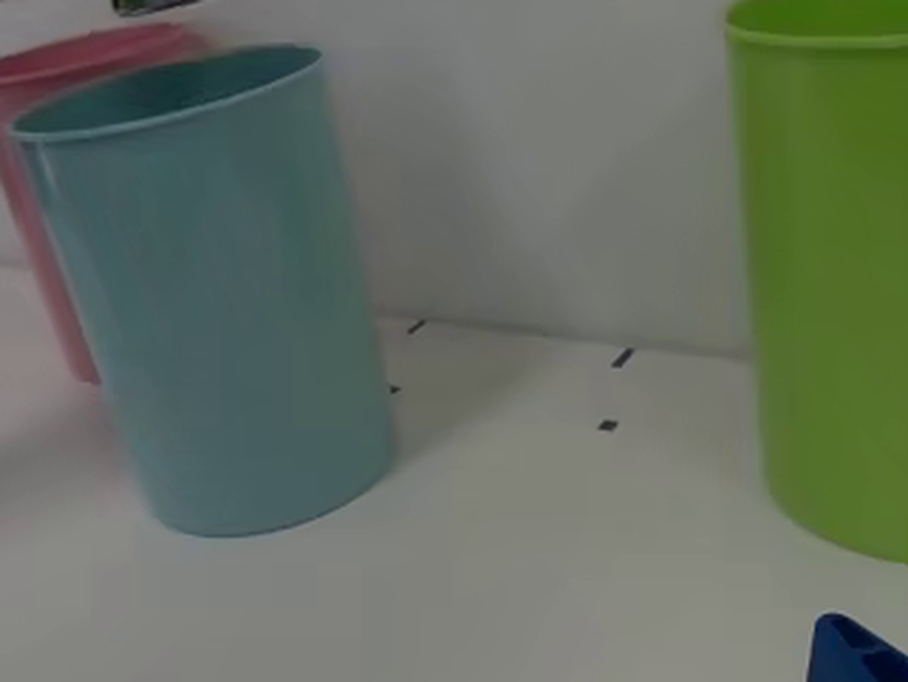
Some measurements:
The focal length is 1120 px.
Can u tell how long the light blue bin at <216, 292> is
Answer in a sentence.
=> The object referred to as the light blue bin at <216, 292> is roughly 26.0 centimeters long.
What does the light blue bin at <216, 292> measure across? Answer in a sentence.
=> The light blue bin at <216, 292> is approximately 13.9 centimeters in width.
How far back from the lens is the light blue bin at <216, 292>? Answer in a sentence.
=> The z-distance from the camera to the light blue bin at <216, 292> is 51.5 centimeters.
